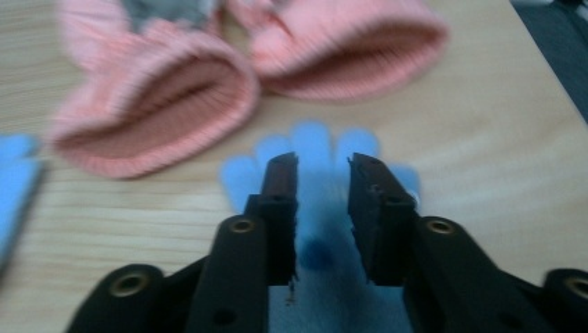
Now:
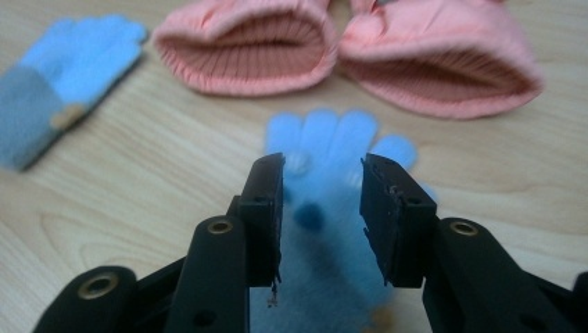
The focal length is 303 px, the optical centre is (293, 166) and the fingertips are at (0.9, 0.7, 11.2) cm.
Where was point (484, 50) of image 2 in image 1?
[389, 18]
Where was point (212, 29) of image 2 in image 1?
[118, 108]
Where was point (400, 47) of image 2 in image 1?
[316, 47]
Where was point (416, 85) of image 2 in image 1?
[342, 74]
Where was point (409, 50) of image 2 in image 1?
[327, 46]
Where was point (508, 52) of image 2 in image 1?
[407, 10]
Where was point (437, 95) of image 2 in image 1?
[364, 74]
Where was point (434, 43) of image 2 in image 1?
[345, 31]
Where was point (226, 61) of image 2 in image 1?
[145, 134]
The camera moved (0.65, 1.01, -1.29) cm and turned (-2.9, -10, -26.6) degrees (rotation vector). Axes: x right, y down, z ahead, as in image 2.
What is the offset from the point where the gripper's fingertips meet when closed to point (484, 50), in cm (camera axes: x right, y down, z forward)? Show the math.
Match in image 1: (389, 18)
Lens distortion: small
Without the rotation = (389, 18) rotated by (2.9, 10, 26.6) degrees = (522, 63)
Shift in x = 522 - 484 = 38 px
Pixels from centre = 522 - 293 = 229 px
Depth = (focal length × move right - pixels from centre × move ahead) / shift = (303 × 0.65 - 229 × (-1.29)) / 38 = (196.95 - (-295.41)) / 38 = 492.36 / 38 = 13.0 cm
Right of the camera = (x - centre x) × depth / focal length = (484 - 293) × 13.0 / 303 = 8.2 cm
Down from the camera = (y - centre y) × depth / focal length = (50 - 166) × 13.0 / 303 = -5.0 cm
Offset = (right, down, depth) - fingertips = (8.2, -5.0, 13.0) - (0.9, 0.7, 11.2) = (7.3, -5.7, 1.8) cm
Would closing now pinch that exact spot? no
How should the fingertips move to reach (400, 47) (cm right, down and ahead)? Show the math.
Match in image 1: (316, 47)
Lens distortion: small
Without the rotation = (316, 47) rotated by (2.9, 10, 26.6) degrees = (428, 61)
Shift in x = 428 - 400 = 28 px
Pixels from centre = 428 - 293 = 135 px
Depth = (focal length × move right - pixels from centre × move ahead) / shift = (303 × 0.65 - 135 × (-1.29)) / 28 = (196.95 - (-174.15)) / 28 = 371.1 / 28 = 13.3 cm
Right of the camera = (x - centre x) × depth / focal length = (400 - 293) × 13.3 / 303 = 4.7 cm
Down from the camera = (y - centre y) × depth / focal length = (47 - 166) × 13.3 / 303 = -5.2 cm
Offset = (right, down, depth) - fingertips = (4.7, -5.2, 13.3) - (0.9, 0.7, 11.2) = (3.8, -5.9, 2.1) cm
Would closing now pinch that exact spot? no
